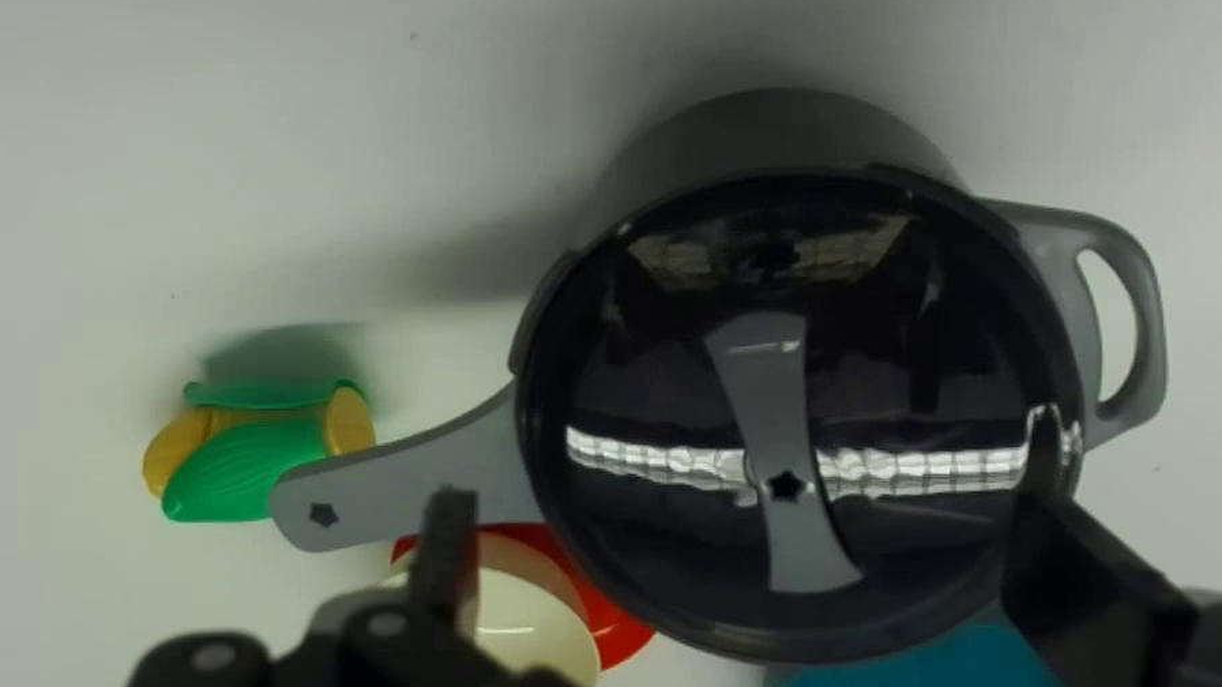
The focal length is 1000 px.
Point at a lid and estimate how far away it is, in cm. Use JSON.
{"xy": [797, 360], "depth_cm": 19.2}
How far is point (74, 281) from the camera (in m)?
0.31
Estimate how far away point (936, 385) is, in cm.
19.2
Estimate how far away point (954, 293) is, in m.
0.18
